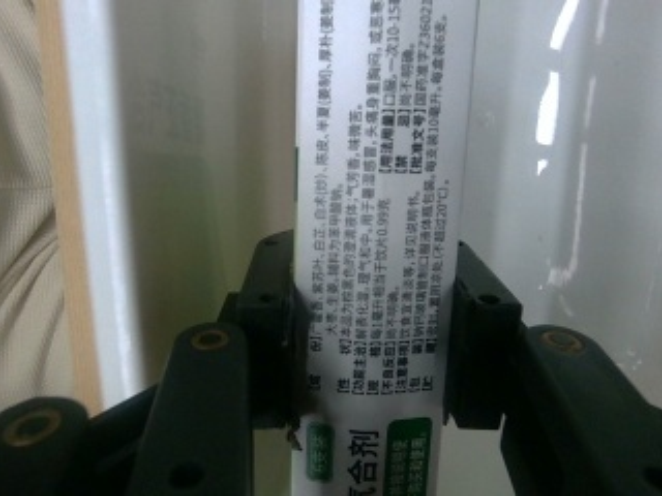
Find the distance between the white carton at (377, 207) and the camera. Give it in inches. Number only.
3.1
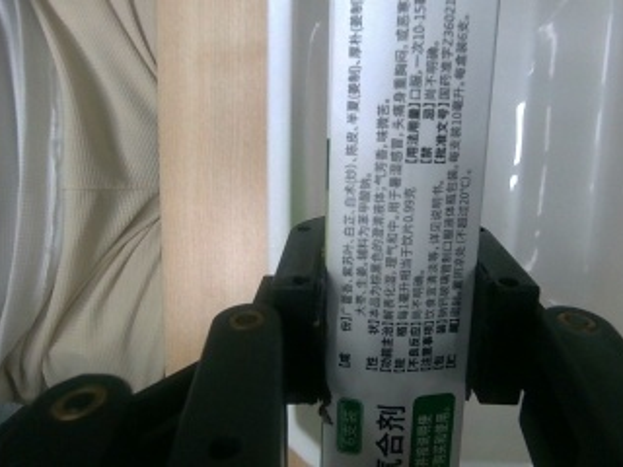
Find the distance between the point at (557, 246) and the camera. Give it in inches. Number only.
9.8
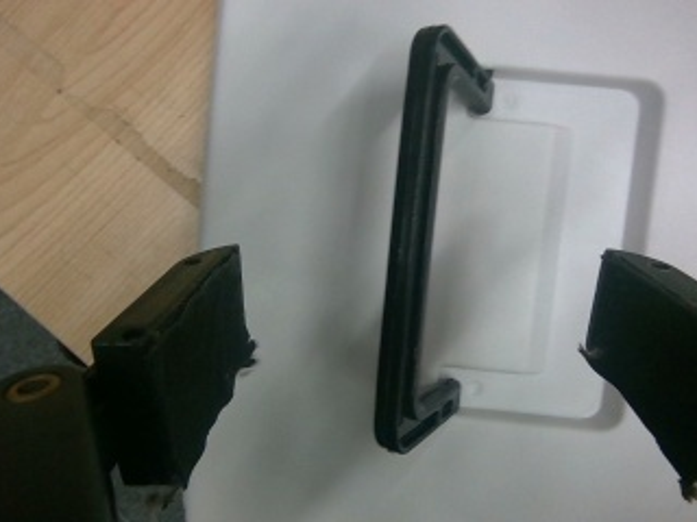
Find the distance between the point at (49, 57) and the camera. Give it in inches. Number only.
7.5
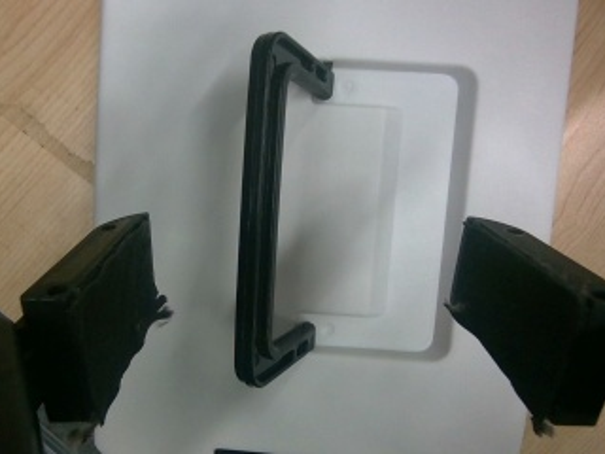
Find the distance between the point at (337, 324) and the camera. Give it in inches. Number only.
6.6
